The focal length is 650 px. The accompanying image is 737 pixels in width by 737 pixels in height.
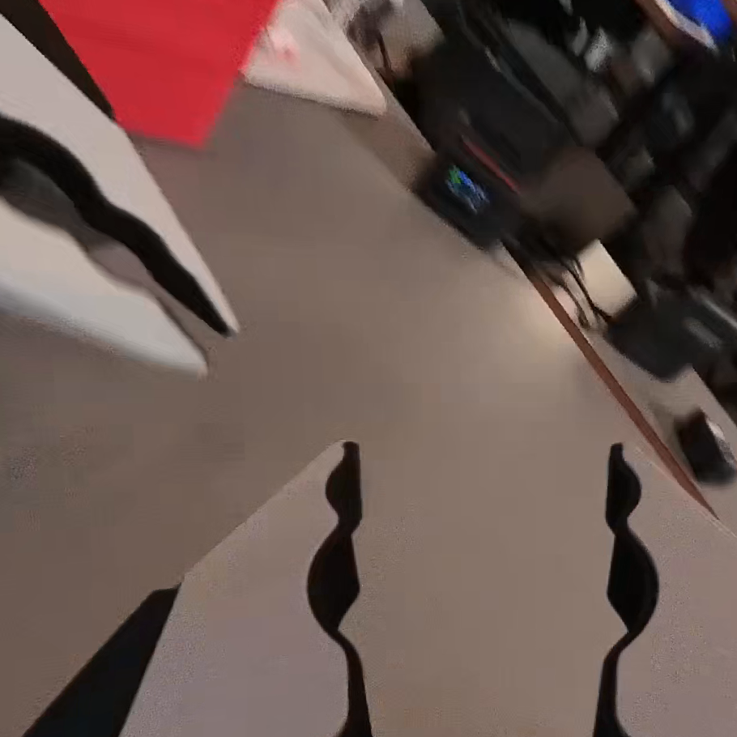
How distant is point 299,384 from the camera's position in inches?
13.64

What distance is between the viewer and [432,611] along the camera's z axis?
11.47 inches

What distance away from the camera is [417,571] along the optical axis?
30.4 centimetres

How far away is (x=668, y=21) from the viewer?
61.58 inches

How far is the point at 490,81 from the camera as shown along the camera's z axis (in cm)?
52.4

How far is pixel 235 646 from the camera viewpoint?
0.269 ft

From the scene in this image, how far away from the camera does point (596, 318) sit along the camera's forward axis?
57.1cm
